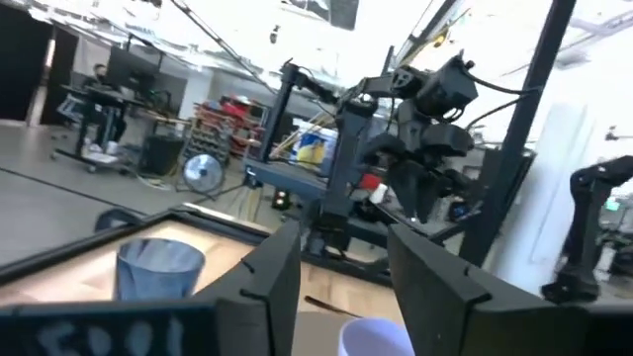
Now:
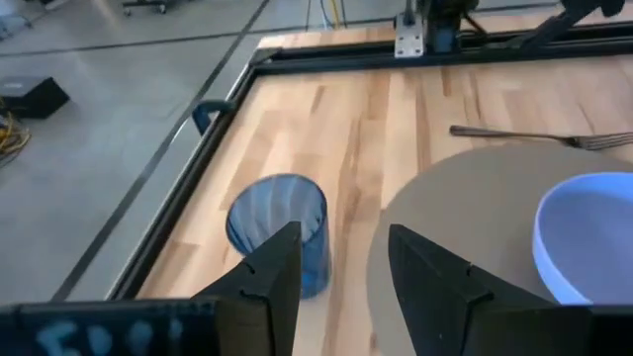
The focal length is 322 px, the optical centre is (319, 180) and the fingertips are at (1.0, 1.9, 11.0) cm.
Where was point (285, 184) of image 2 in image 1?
[179, 248]
